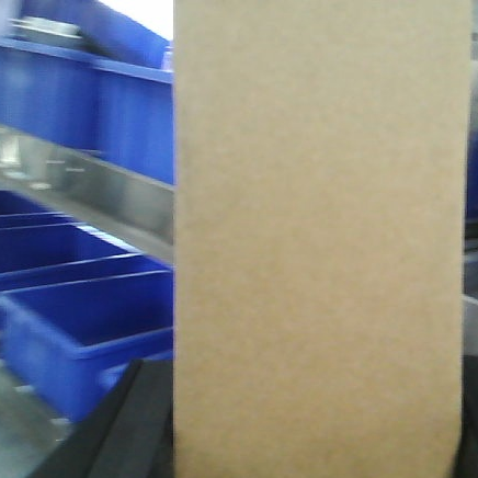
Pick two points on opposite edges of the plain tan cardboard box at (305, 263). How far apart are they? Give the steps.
True size: about 5.5 cm
Opposite edges: (175, 263), (461, 263)
Size in pixels = 461 - 175 = 286 px
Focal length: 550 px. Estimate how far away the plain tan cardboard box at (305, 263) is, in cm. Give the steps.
Distance = focal length * true size / size in pixels = 550 * 5.5 / 286 = 10.6 cm
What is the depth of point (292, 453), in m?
0.102
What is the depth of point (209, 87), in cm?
9.6
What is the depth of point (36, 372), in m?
1.162
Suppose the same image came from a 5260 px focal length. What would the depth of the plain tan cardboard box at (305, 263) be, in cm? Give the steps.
Distance = focal length * true size / size in pixels = 5260 * 5.5 / 286 = 101.2 cm
